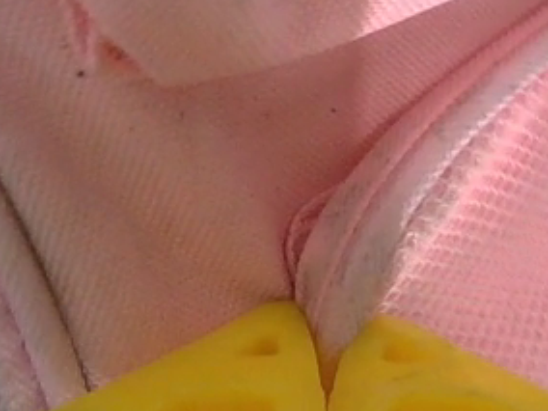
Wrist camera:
What's the spatial distance between the surface at [122, 80] and the surface at [126, 62] (centimetres)? about 0.2 centimeters
I want to know how far the surface at [321, 392] is from the camera. Report lengths in centimetres. about 7.3 centimeters
How far is the surface at [82, 174] from where the picture was taken (centimetres)? about 8.4 centimeters
From the camera, how far is the surface at [26, 141] (centimetres)? about 8.2 centimeters
Compute the depth of the surface at [122, 80] in camera coordinates. Report lengths in centimetres. about 8.1 centimeters
